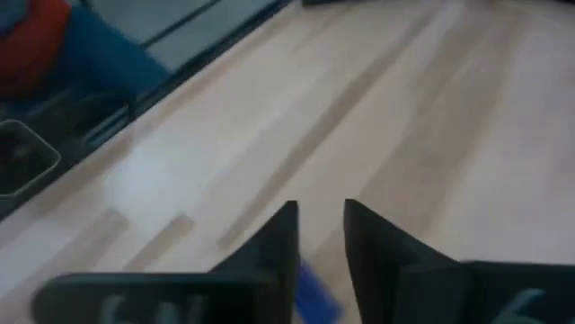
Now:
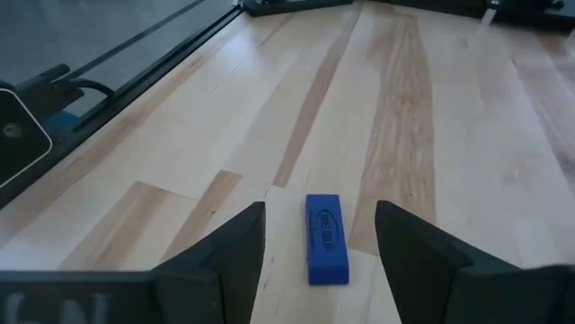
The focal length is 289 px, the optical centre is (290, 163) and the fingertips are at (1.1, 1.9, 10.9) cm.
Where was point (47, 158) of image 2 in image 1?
[56, 169]
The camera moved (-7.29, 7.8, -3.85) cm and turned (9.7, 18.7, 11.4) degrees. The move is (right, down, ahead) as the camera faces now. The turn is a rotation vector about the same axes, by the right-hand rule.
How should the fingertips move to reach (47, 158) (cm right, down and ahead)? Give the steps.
Same point in image 1: (56, 169)
Lens distortion: small
Without the rotation = (56, 169) rotated by (-9.7, -18.7, -11.4) degrees = (-168, 317)
Parallax in x = -168 - 47 = -215 px
Pixels from centre = -168 - 290 = -458 px
Depth = (focal length * move right - pixels from centre * move ahead) / parallax = (289 * (-7.29) - (-458) * (-3.85)) / (-215) = (-2106.81 - 1763.3) / (-215) = -3870.11 / (-215) = 18.0 cm
Right of the camera: about -15.4 cm
Down from the camera: about -0.3 cm
From the fingertips = (right, down, depth) - fingertips = (-15.4, -0.3, 18.0) - (1.1, 1.9, 10.9) = (-16.5, -2.2, 7.1) cm
Between the fingers? no
